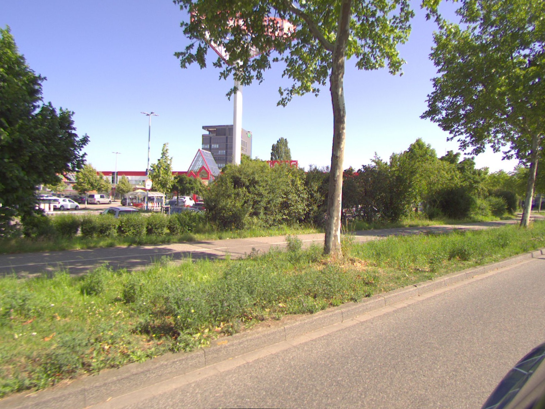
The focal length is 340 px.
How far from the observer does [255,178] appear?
1428cm

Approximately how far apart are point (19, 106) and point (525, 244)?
595 inches

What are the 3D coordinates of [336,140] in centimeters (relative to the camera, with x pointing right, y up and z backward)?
(136, 131, -731)

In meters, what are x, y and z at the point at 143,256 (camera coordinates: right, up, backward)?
(-3.17, -1.23, -8.18)

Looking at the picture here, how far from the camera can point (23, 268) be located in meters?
6.53

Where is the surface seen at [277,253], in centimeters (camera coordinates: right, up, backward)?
(10, -119, -869)

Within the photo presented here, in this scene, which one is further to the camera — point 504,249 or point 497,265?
point 504,249

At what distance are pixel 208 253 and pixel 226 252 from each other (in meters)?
0.47

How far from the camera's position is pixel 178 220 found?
1381 cm

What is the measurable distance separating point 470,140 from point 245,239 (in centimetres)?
1717

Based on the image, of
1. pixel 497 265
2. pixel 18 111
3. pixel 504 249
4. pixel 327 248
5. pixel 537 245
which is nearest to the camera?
pixel 327 248

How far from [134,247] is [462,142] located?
1787 centimetres

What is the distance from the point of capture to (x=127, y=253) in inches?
337

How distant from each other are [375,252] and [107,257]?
641cm

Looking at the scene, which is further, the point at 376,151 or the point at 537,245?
the point at 376,151

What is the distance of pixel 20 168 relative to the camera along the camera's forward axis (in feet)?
28.9

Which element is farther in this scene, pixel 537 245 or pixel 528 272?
pixel 537 245

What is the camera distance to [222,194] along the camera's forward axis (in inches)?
543

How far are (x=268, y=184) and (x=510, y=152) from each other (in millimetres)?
26102

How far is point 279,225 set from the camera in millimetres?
15625

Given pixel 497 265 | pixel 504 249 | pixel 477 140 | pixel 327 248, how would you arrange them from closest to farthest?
pixel 327 248, pixel 497 265, pixel 504 249, pixel 477 140

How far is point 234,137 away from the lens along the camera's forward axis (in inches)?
1465

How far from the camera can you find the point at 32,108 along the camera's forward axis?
911 cm
